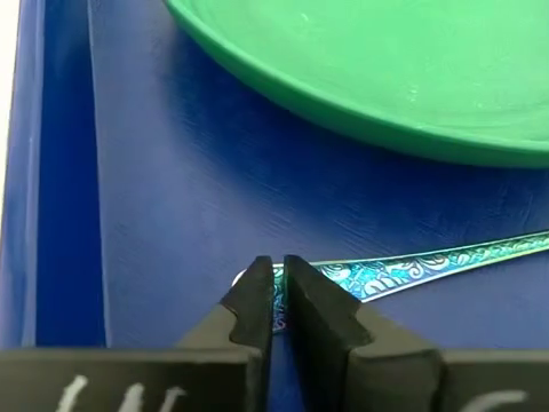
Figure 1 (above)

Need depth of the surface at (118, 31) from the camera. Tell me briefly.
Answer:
About 13.3cm.
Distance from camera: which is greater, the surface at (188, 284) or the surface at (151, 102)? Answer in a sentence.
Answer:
That would be the surface at (151, 102).
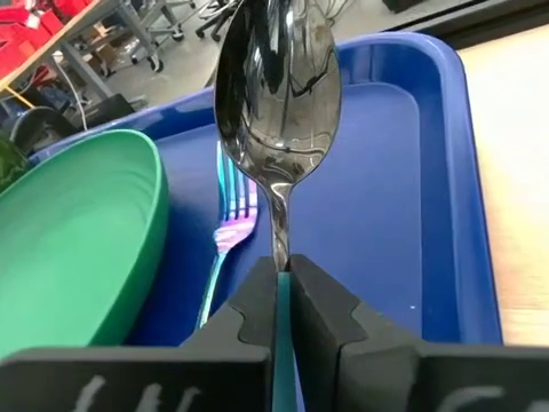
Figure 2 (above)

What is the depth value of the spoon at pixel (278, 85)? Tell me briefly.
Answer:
11.3cm.
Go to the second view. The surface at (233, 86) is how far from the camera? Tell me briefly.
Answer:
Around 11.2cm.
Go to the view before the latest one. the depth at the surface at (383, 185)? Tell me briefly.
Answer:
Estimated at 12.0cm.
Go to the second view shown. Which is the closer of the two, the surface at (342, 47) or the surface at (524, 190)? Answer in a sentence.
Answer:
It's the surface at (524, 190).
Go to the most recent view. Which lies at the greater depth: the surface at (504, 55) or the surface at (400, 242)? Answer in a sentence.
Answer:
The surface at (504, 55) is the more distant one.
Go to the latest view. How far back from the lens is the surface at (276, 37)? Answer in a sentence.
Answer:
The surface at (276, 37) sits about 11.1cm away.
